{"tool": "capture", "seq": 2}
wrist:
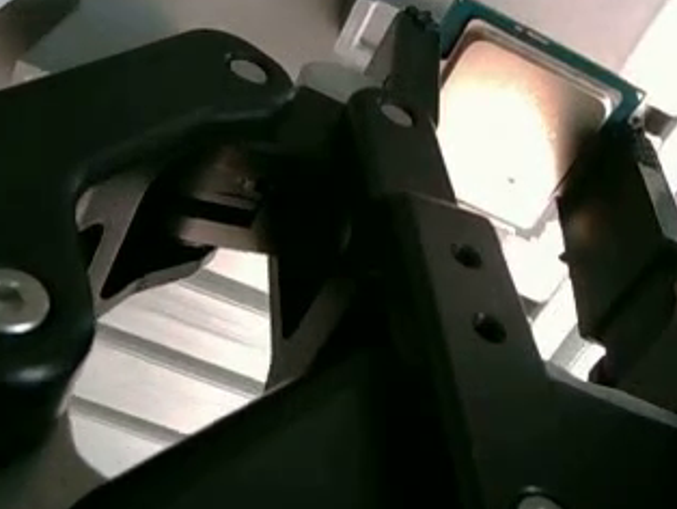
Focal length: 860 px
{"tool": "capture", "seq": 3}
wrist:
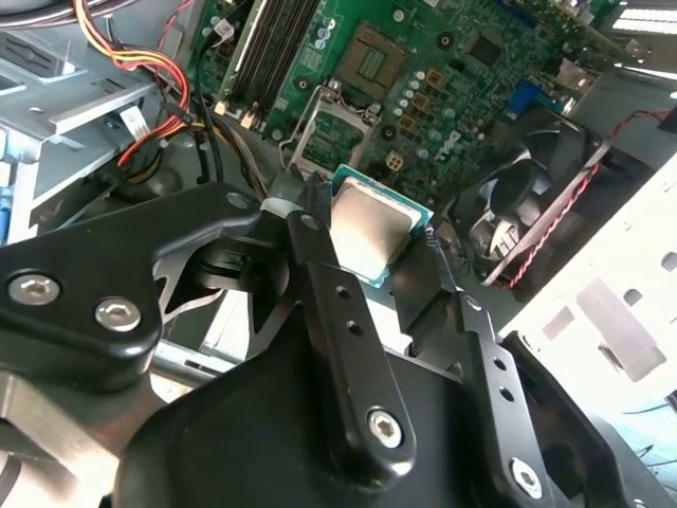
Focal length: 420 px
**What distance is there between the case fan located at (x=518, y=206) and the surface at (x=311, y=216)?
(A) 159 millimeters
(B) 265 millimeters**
(A) 159 millimeters

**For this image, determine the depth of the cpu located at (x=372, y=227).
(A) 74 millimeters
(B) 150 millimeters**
(B) 150 millimeters

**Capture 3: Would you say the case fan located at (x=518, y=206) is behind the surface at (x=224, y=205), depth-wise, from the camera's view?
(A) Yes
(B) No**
(A) Yes

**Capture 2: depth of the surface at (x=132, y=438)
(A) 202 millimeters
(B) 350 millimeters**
(B) 350 millimeters

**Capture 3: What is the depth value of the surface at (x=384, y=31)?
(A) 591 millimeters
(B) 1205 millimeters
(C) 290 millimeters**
(C) 290 millimeters

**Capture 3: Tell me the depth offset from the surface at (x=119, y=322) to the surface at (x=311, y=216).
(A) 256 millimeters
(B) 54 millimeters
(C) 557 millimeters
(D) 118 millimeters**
(B) 54 millimeters

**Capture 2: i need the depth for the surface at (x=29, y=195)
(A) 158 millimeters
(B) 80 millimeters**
(B) 80 millimeters

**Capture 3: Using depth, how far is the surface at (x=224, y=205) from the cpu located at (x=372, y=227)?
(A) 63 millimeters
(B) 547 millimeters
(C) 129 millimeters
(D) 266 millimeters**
(A) 63 millimeters

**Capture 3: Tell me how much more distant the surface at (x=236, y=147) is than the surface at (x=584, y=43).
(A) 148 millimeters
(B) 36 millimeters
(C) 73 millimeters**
(C) 73 millimeters

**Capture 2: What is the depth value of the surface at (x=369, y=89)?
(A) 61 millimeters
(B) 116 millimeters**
(B) 116 millimeters

